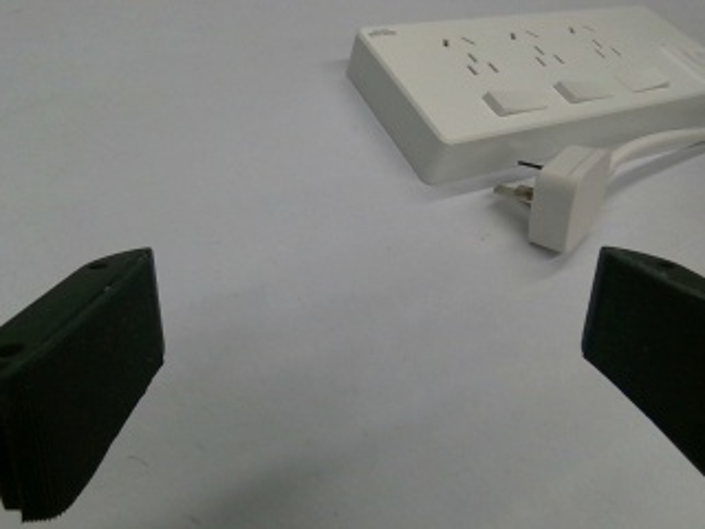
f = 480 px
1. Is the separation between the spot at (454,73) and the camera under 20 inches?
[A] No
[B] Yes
B
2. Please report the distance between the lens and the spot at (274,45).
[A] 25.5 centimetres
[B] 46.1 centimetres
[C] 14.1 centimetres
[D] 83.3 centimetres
A
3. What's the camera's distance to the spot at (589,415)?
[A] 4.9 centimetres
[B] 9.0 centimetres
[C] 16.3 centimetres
C
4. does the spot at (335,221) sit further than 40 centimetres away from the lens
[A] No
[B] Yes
A
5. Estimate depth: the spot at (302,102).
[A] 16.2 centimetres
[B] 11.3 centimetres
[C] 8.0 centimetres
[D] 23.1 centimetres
D
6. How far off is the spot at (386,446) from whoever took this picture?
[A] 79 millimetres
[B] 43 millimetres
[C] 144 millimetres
C
